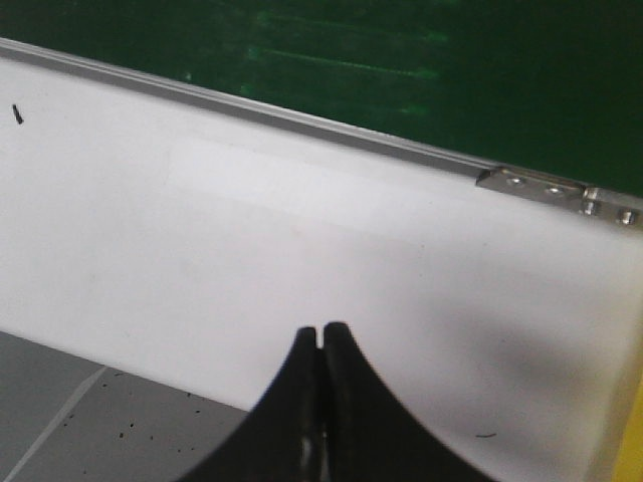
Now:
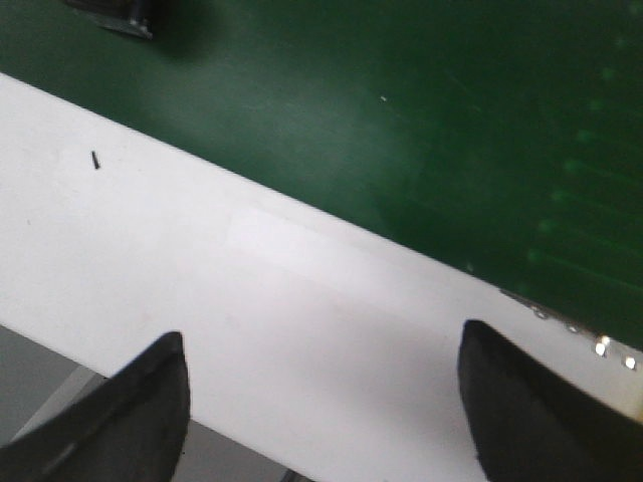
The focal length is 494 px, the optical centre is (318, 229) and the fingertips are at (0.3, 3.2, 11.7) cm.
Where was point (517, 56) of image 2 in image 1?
out of view
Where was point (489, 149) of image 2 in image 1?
out of view
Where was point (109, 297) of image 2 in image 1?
[49, 262]
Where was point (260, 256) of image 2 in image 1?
[208, 190]
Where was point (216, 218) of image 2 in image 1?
[153, 156]
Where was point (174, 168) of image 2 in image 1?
[101, 108]
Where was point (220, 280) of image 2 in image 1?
[167, 224]
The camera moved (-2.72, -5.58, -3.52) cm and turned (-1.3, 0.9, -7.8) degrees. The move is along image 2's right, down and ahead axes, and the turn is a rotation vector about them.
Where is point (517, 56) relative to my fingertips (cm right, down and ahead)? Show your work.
Same point in image 1: out of view, so can't triangulate
Estimated depth ≈ 23.3 cm
Right of the camera = (x − centre x) × depth / focal length = (517 − 318) × 23.3 / 494 = 9.4 cm
Down from the camera = (y − centre y) × depth / focal length = (56 − 229) × 23.3 / 494 = -8.2 cm
From the fingertips = (right, down, depth) − fingertips = (9.4, -8.2, 23.3) − (0.3, 3.2, 11.7) = (9.1, -11.4, 11.6) cm
Between the fingers? no
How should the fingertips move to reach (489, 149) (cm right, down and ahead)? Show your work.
Same point in image 1: out of view, so can't triangulate
Estimated depth ≈ 23.5 cm
Right of the camera = (x − centre x) × depth / focal length = (489 − 318) × 23.5 / 494 = 8.1 cm
Down from the camera = (y − centre y) × depth / focal length = (149 − 229) × 23.5 / 494 = -3.8 cm
From the fingertips = (right, down, depth) − fingertips = (8.1, -3.8, 23.5) − (0.3, 3.2, 11.7) = (7.8, -7.0, 11.8) cm
Between the fingers? no
